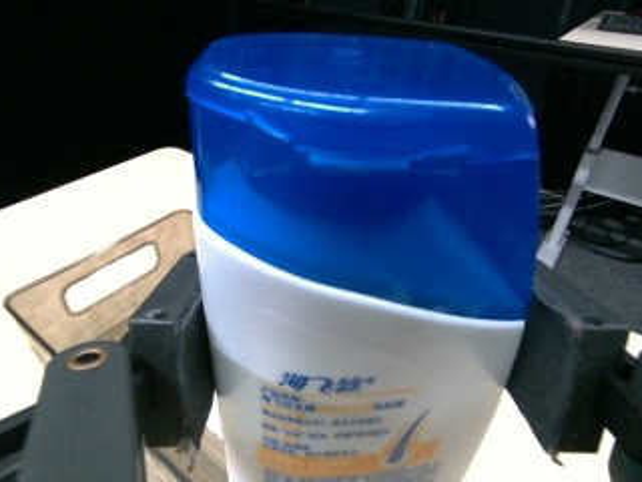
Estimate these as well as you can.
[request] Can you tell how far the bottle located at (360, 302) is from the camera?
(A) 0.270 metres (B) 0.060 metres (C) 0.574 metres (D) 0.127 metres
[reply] B
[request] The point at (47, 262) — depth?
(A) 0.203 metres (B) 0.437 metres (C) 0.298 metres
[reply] B
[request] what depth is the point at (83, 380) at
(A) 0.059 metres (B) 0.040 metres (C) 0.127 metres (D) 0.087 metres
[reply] A
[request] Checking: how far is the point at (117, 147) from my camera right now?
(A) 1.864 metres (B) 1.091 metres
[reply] B
